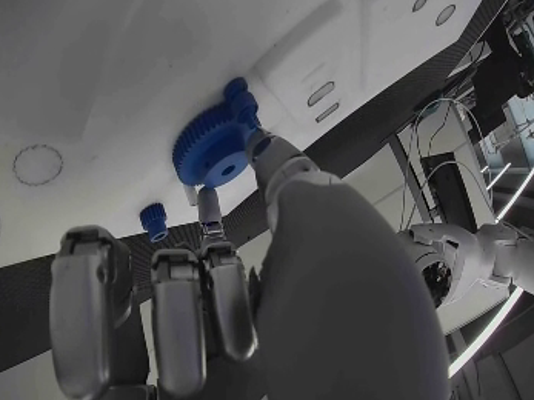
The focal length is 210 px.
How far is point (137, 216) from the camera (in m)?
0.164
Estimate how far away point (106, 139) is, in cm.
8.1
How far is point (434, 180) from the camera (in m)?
0.652
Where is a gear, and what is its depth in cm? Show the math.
Position in the image: (216, 148)
Edges: (181, 181), (257, 105)
Apparent size = √((257 - 181)² + (181 - 105)²) = 107 px
Actual size ≈ 6.4 cm
Distance from the camera = focal length × actual size / apparent size = 210 × 6.4 / 107 = 12.6 cm
